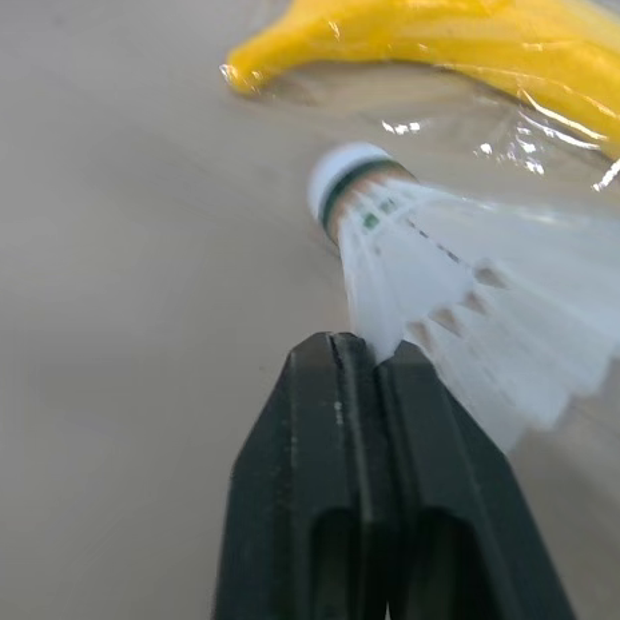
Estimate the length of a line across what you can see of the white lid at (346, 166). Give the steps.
True span ≈ 2.4 cm
Edge pixels: (309, 200), (372, 144)
Span in pixels = √((372 − 309)² + (200 − 144)²) = 84 px
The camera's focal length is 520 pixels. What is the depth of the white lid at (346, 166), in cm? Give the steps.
Depth = focal length × true span ÷ span in pixels = 520 × 2.4 ÷ 84 = 14.9 cm
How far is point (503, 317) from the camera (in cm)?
12.1
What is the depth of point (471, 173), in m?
0.170
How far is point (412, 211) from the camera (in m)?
0.126
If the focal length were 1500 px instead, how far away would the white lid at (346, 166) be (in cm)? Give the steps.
Depth = focal length × true span ÷ span in pixels = 1500 × 2.4 ÷ 84 = 42.9 cm
